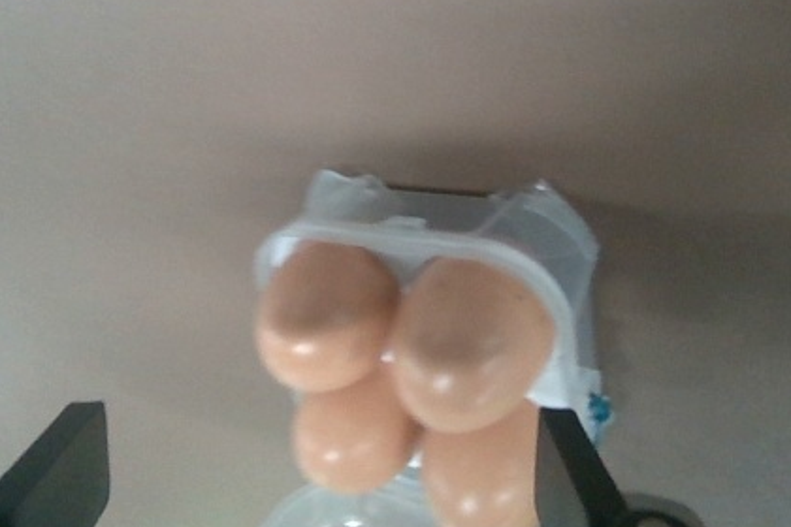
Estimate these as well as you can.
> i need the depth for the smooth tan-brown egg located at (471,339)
About 18.3 centimetres.
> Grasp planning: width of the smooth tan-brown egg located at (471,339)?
Probably around 3.9 centimetres.
